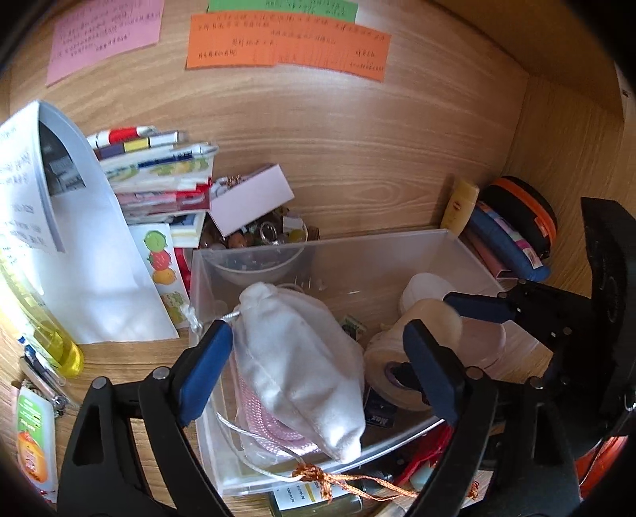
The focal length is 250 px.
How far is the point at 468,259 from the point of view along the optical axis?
0.721 feet

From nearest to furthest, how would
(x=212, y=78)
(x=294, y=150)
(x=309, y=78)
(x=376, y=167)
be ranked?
(x=212, y=78) < (x=309, y=78) < (x=294, y=150) < (x=376, y=167)

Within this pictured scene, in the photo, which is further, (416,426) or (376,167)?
(376,167)

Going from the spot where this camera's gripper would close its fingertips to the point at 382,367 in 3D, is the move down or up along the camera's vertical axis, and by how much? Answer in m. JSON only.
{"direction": "down", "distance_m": 0.043}

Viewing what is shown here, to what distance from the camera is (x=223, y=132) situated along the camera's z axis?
0.211 metres

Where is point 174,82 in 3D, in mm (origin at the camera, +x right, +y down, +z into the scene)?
(-136, -166, 157)

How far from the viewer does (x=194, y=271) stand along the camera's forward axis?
155mm

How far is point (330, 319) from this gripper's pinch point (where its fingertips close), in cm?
1.5

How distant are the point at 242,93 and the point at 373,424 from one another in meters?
0.310

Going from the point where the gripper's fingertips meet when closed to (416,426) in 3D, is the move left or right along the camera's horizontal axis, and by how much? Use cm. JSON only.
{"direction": "right", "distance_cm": 5.1}

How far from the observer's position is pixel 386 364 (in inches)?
6.07

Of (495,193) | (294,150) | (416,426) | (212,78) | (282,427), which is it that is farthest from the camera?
(495,193)

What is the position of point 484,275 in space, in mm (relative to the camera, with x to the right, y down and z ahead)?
(165, 19, 201)

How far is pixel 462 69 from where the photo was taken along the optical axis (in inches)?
8.61

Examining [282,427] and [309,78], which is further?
[309,78]

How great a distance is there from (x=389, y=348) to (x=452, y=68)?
34.9 centimetres

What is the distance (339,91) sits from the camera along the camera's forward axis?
0.218m

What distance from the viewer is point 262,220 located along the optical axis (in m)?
0.225

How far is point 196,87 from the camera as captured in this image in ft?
0.559

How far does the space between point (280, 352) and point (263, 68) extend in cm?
24.1

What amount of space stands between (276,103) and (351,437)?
0.271 metres

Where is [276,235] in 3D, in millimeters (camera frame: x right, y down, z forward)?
(-38, -20, 226)

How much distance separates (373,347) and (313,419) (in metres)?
0.082

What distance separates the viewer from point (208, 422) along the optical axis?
0.286 ft

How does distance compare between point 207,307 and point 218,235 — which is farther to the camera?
point 218,235

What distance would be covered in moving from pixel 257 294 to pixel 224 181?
0.135 meters

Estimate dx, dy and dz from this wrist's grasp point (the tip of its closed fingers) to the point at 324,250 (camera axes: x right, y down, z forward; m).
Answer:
(0.006, -0.040, 0.077)
